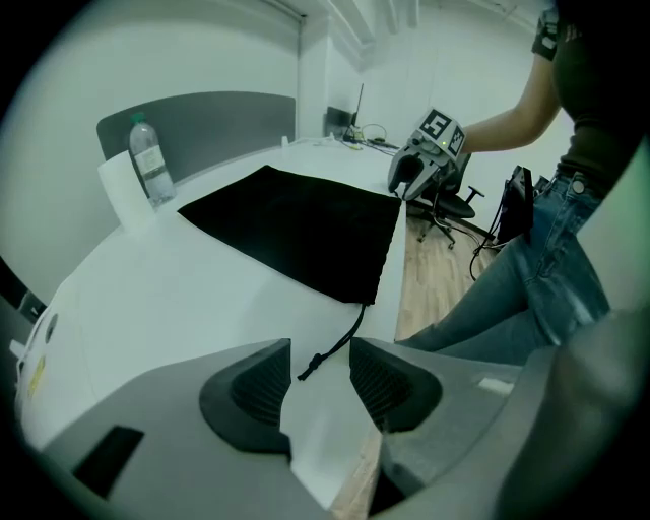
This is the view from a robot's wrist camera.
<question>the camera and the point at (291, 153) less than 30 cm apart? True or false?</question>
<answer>False.</answer>
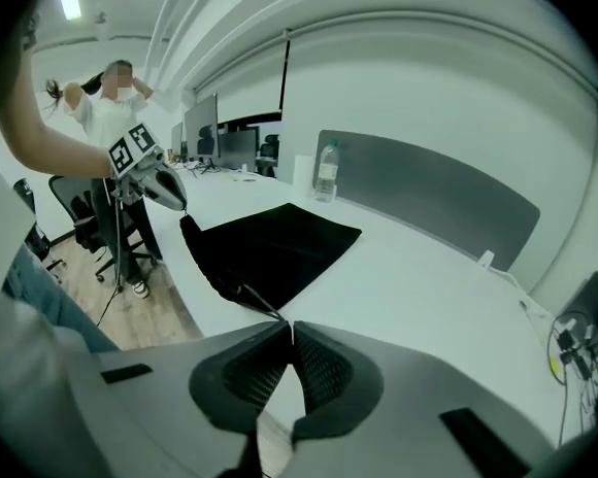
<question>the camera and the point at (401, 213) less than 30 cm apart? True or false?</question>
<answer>False.</answer>
